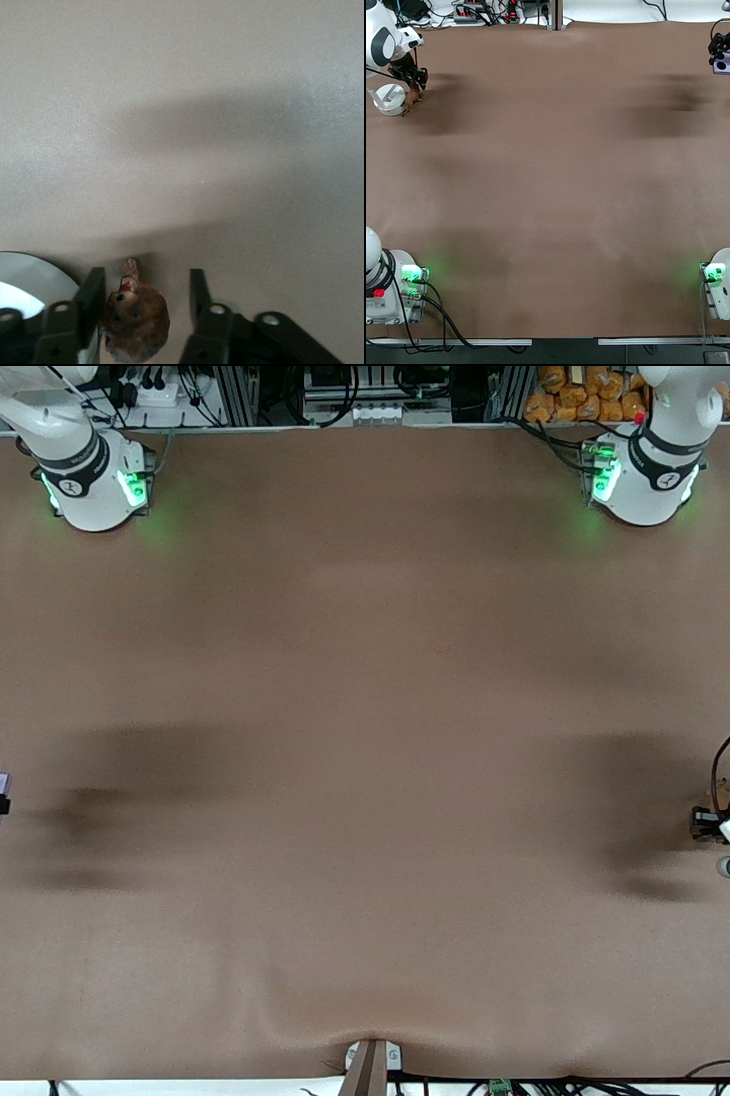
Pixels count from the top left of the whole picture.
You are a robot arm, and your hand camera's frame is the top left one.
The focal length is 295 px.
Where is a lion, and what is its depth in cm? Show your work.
Position in the image: (137, 323)
Edge pixels: (103, 310), (167, 310)
Size in the image = 167 - 103 = 64 px
True size: about 3.2 cm
Depth = focal length * true size / size in the image = 295 * 3.2 / 64 = 14.8 cm
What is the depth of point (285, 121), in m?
0.181
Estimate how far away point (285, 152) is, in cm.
18.4
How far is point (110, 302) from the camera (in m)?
0.143
